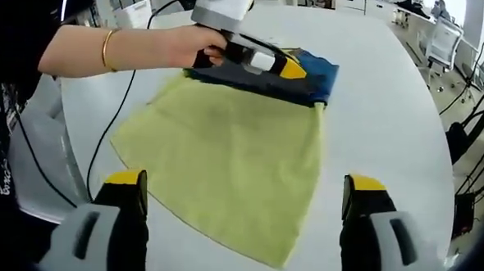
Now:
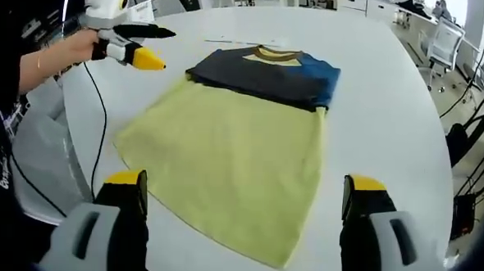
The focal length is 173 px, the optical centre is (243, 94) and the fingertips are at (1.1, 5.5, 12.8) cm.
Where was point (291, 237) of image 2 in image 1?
[290, 235]
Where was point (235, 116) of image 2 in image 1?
[233, 112]
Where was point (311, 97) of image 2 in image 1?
[309, 93]
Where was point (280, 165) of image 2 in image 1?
[279, 161]
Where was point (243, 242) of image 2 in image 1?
[240, 241]
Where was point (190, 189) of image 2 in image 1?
[188, 186]
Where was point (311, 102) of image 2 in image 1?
[309, 98]
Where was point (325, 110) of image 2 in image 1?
[323, 105]
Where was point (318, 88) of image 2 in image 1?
[316, 83]
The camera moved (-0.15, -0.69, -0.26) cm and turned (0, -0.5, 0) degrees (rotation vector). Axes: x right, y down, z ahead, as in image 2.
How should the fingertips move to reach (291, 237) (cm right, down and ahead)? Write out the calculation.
Same point in image 1: (290, 235)
Lens distortion: too large to triangulate
Estimated depth ~ 13.1 cm
Right of the camera ~ 5.1 cm
Down from the camera ~ 15.2 cm
From the fingertips = (right, down, depth) - fingertips = (5.1, 15.2, 13.1) - (1.1, 5.5, 12.8) = (4.0, 9.7, 0.3) cm
Would closing now pinch that exact spot? no
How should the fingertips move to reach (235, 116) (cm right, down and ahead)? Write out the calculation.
Same point in image 1: (233, 112)
Lens distortion: small
With the camera's turn undone = (233, 112) rotated by (0, 0.5, 0) degrees = (235, 112)
Parallax in y = 112 - 116 = -4 px, too small to triangulate
Estimated depth ~ 28.8 cm
Right of the camera = (x - centre x) * depth / focal length = (235 - 243) * 28.8 / 173 = -1.3 cm
Down from the camera = (y - centre y) * depth / focal length = (116 - 94) * 28.8 / 173 = 3.7 cm
From the fingertips = (right, down, depth) - fingertips = (-1.3, 3.7, 28.8) - (1.1, 5.5, 12.8) = (-2.4, -1.8, 16.0) cm
Would closing now pinch that exact spot? no
